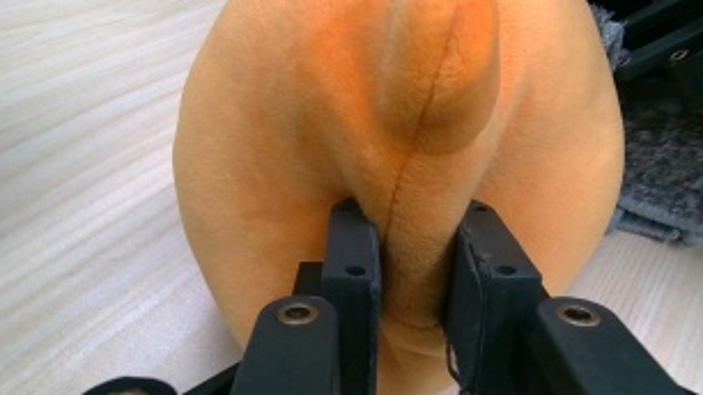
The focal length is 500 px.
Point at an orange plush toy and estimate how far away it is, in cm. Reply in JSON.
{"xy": [400, 88], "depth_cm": 8.1}
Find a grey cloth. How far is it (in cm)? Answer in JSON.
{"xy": [692, 164], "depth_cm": 19.6}
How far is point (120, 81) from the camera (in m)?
0.23
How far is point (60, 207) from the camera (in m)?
0.18
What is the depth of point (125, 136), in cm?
20.7
